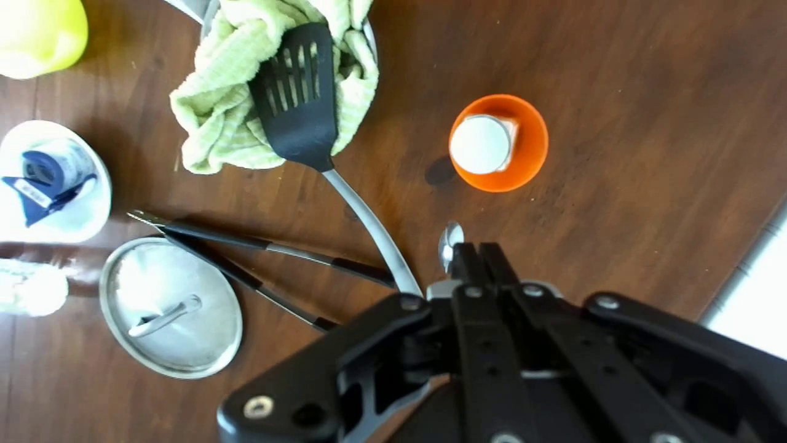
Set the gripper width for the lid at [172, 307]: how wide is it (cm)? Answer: 19.4 centimeters
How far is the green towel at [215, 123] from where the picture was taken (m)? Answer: 0.370 meters
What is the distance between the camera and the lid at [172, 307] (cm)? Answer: 55.9 centimeters
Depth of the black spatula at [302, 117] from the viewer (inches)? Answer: 14.5 inches
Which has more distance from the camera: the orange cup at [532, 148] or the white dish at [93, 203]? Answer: the white dish
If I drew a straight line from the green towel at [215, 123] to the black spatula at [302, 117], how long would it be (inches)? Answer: 2.8 inches
